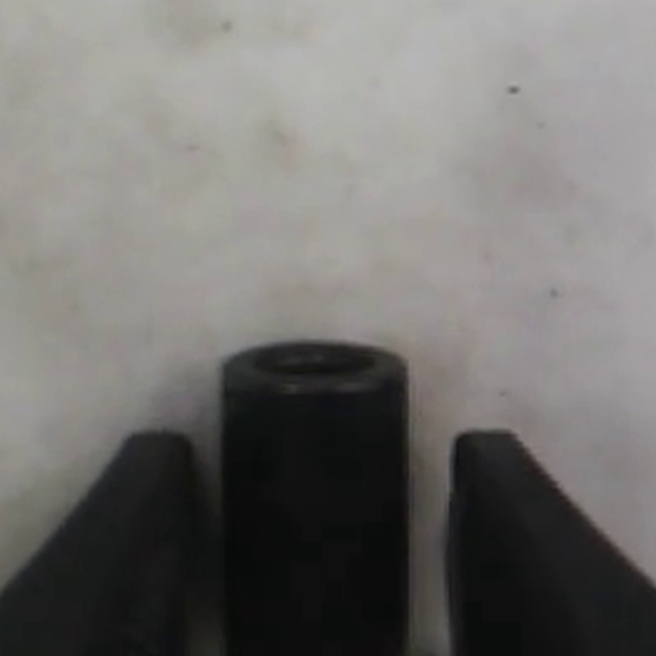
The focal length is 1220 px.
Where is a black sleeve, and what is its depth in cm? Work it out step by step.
Position in the image: (318, 542)
Endpoints: (220, 546), (410, 546)
Size in pixels = 410 - 220 = 190 px
Real size ≈ 1.6 cm
Distance = focal length * real size / size in pixels = 1220 * 1.6 / 190 = 10.3 cm
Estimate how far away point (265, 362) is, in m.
0.110
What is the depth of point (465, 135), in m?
0.118
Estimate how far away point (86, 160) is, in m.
0.110
